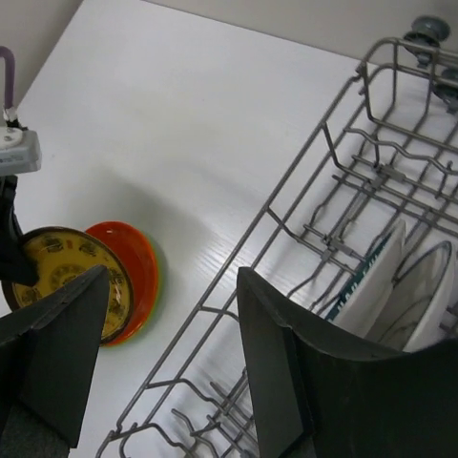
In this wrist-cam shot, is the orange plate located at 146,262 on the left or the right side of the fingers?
Left

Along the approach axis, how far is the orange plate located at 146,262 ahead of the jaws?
167 millimetres

